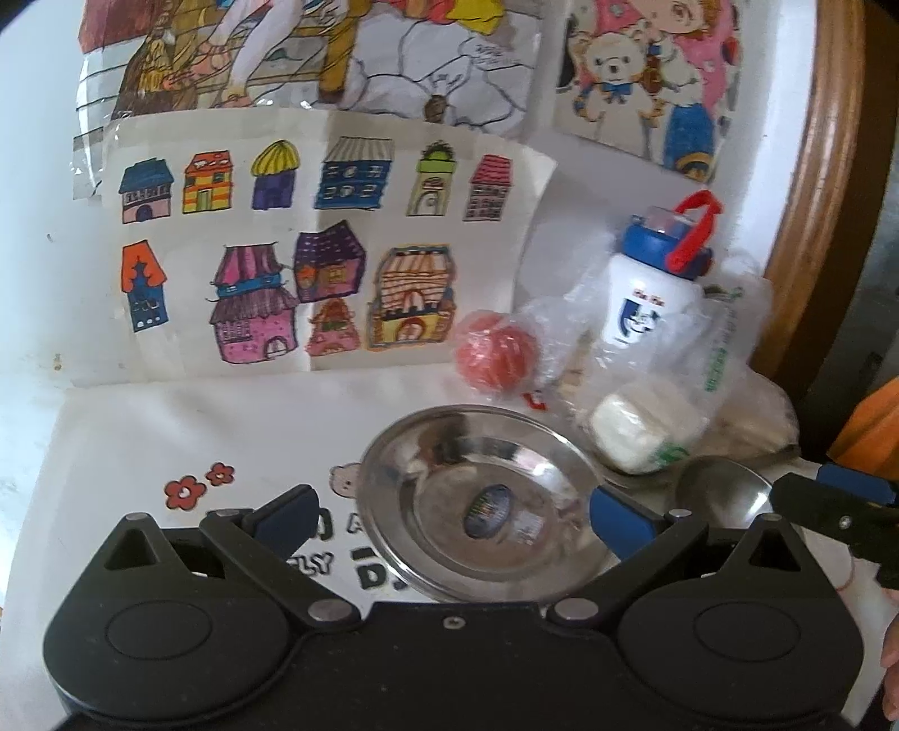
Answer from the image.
More than 1.3 inches wide: is that true of the red ball seen at (498, 356)? Write 1 for yes and 0 for no.
1
If you measured straight from the red ball seen at (498, 356) to the shiny steel bowl seen at (472, 501) with a ruler, what would you get? Report lengths in inches.
5.1 inches
Report the depth value at the shiny steel bowl seen at (472, 501). Report lengths in inches.
11.0 inches
